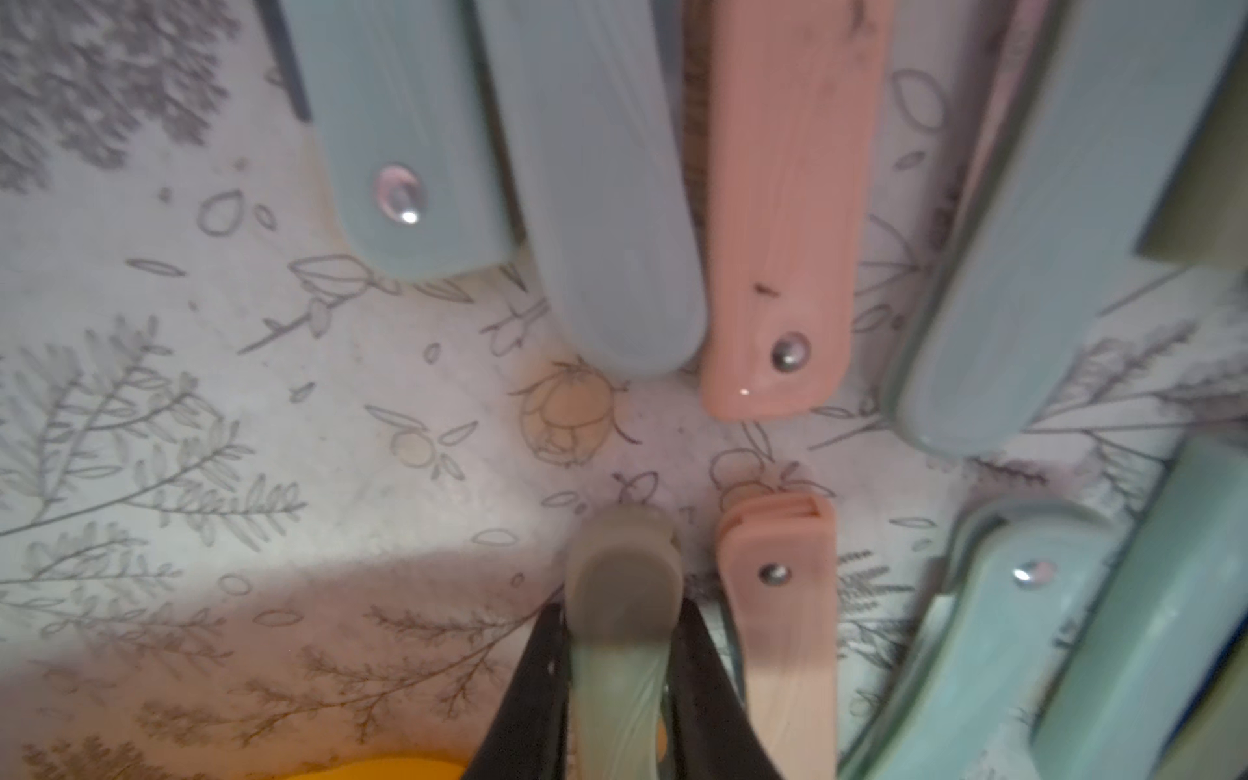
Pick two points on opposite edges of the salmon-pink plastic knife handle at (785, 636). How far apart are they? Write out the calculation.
Real span: about 2.0 cm
Edge pixels: (739, 638), (836, 635)
Span in the image = sqrt((836 - 739)^2 + (638 - 635)^2) = 97 px
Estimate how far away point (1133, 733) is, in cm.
9.4
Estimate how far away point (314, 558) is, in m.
0.088
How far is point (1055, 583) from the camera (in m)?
0.080
